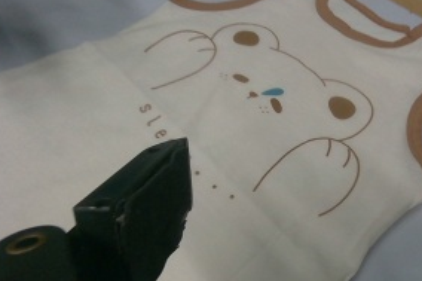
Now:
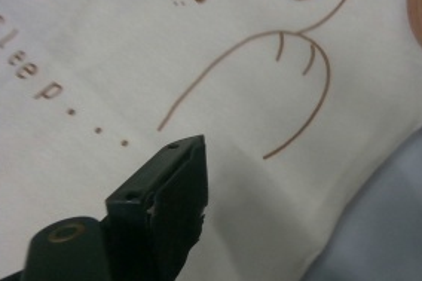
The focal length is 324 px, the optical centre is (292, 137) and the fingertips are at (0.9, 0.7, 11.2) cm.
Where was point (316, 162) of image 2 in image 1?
[350, 221]
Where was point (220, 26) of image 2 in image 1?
[291, 130]
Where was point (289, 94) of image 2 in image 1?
[334, 178]
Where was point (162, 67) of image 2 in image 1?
[255, 151]
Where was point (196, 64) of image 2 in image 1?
[277, 152]
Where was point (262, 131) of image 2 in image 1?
[317, 198]
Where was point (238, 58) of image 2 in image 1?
[302, 152]
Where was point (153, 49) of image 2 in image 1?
[249, 139]
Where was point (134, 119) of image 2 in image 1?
[238, 182]
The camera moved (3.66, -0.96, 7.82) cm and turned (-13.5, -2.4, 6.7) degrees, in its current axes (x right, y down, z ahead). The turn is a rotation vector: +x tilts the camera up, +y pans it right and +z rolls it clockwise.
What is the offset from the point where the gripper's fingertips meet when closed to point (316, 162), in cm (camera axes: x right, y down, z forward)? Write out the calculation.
In image 1: (350, 221)
Lens distortion: small
Corrected for the turn = (350, 221) rotated by (13.5, 2.4, -6.7) degrees = (367, 135)
Disparity in x = 367 - 316 = 51 px
Pixels from centre = 367 - 292 = 75 px
Depth = (focal length · move right - pixels from centre · move ahead) / disparity = (324 · 3.66 - 75 · 7.82) / 51 = (1185.84 - 586.5) / 51 = 599.34 / 51 = 11.8 cm
Right of the camera = (x - centre x) · depth / focal length = (316 - 292) · 11.8 / 324 = 0.9 cm
Down from the camera = (y - centre y) · depth / focal length = (162 - 137) · 11.8 / 324 = 0.9 cm
Offset = (right, down, depth) - fingertips = (0.9, 0.9, 11.8) - (0.9, 0.7, 11.2) = (0.0, 0.2, 0.6) cm
Between the fingers? yes
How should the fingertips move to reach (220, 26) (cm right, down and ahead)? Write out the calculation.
In image 1: (291, 130)
Lens distortion: small
Corrected for the turn = (291, 130) rotated by (13.5, 2.4, -6.7) degrees = (299, 51)
Disparity in x = 299 - 220 = 79 px
Pixels from centre = 299 - 292 = 7 px
Depth = (focal length · move right - pixels from centre · move ahead) / disparity = (324 · 3.66 - 7 · 7.82) / 79 = (1185.84 - 54.74) / 79 = 1131.1 / 79 = 14.3 cm
Right of the camera = (x - centre x) · depth / focal length = (220 - 292) · 14.3 / 324 = -3.2 cm
Down from the camera = (y - centre y) · depth / focal length = (26 - 137) · 14.3 / 324 = -4.9 cm
Offset = (right, down, depth) - fingertips = (-3.2, -4.9, 14.3) - (0.9, 0.7, 11.2) = (-4.1, -5.6, 3.1) cm
Between the fingers? no
